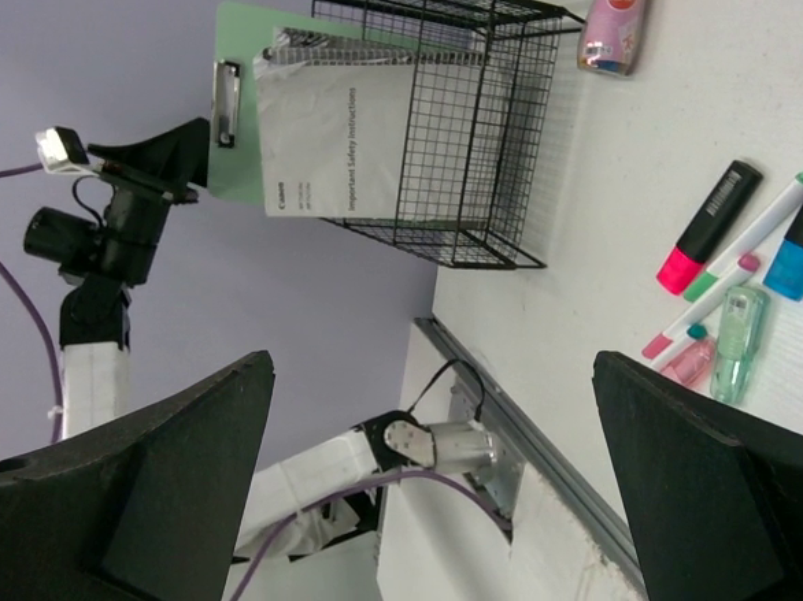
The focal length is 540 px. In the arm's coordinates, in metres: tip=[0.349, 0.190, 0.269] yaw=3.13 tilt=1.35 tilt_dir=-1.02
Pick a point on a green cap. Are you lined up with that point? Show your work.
Green cap: pixel (703, 281)
Where the gripper would land if lowered straight down: right of the image
Offset right in the image ≈ -0.143 m
Offset up in the image ≈ 0.050 m
Image right, in the arm's axes = (cos(yaw), sin(yaw)) = (cos(3.13), sin(3.13)) = (-1.000, 0.012)
Image up, in the arm's axes = (-sin(yaw), cos(yaw)) = (-0.012, -1.000)
Move = offset right × image right + offset up × image up = -0.143 × (-1.000, 0.012) + 0.050 × (-0.012, -1.000) = (0.142, -0.052) m
New position = tip + move = (0.349, 0.190) + (0.142, -0.052) = (0.491, 0.138) m
Length of the move = √(0.142² + (-0.052)²) = 0.151 m
Lined up (within 0.02 m)? 0.151 ≥ 0.02, so no
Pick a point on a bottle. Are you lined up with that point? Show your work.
Bottle: pixel (613, 30)
Where the gripper would land if lowered straight down: right of the image
Offset right in the image ≈ -0.183 m
Offset up in the image ≈ 0.262 m
Image right, in the arm's axes = (cos(yaw), sin(yaw)) = (cos(3.13), sin(3.13)) = (-1.000, 0.012)
Image up, in the arm's axes = (-sin(yaw), cos(yaw)) = (-0.012, -1.000)
Move = offset right × image right + offset up × image up = -0.183 × (-1.000, 0.012) + 0.262 × (-0.012, -1.000) = (0.180, -0.264) m
New position = tip + move = (0.349, 0.190) + (0.180, -0.264) = (0.529, -0.074) m
Length of the move = √(0.180² + (-0.264)²) = 0.320 m
Lined up (within 0.02 m)? 0.320 ≥ 0.02, so no
